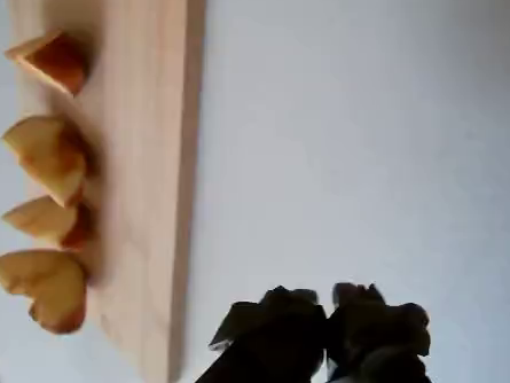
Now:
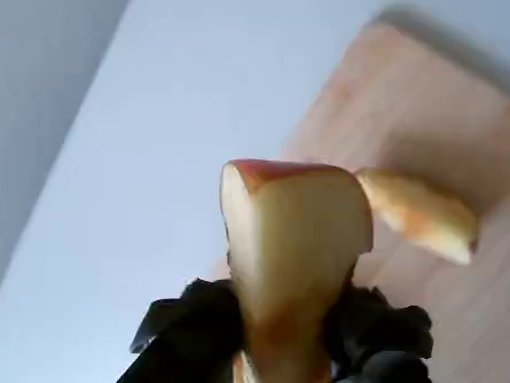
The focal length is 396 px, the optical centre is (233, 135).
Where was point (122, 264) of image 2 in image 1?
hidden
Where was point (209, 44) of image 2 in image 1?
out of view
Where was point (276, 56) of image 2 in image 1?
out of view
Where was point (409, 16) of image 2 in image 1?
out of view
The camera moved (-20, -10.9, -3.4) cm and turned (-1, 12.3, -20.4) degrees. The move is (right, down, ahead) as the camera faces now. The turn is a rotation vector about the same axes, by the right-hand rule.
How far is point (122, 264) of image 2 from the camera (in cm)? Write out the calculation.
Match in image 1: hidden, so can't triangulate
Depth by eye ~ 36.1 cm
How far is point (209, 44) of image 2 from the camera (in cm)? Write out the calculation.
Match in image 1: out of view, so can't triangulate
Depth by eye ~ 29.9 cm
